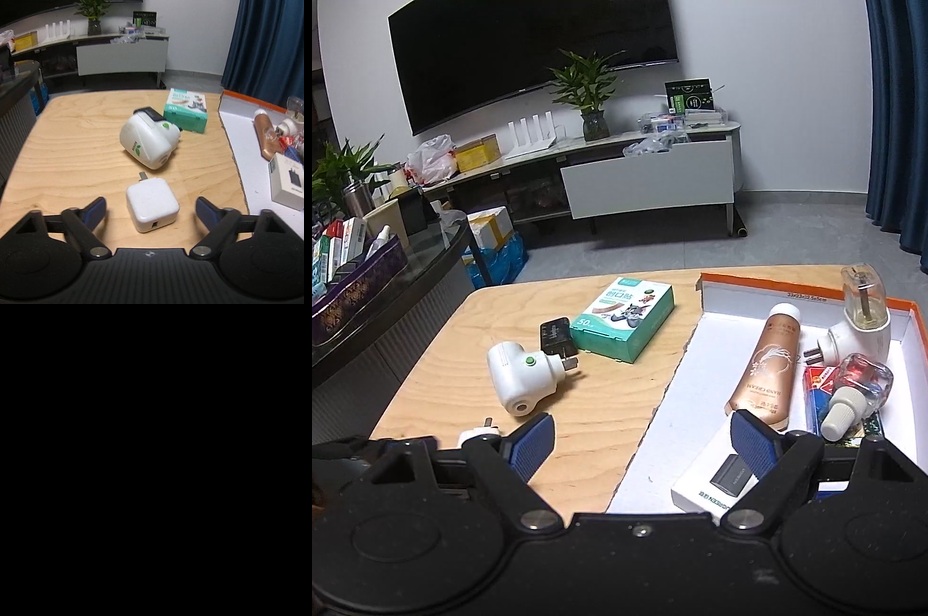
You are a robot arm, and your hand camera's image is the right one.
Let me know the depth of the orange-rimmed box seen at (924, 379). Give it in inches. Return JSON. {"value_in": 8.2}
Ranking the surface at (484, 227) and the surface at (772, 399) by distance from the camera, which comes out farther? Return JSON. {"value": "surface at (484, 227)"}
camera to the surface at (502, 149) distance pls
Give it in inches. Return JSON. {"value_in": 64.3}
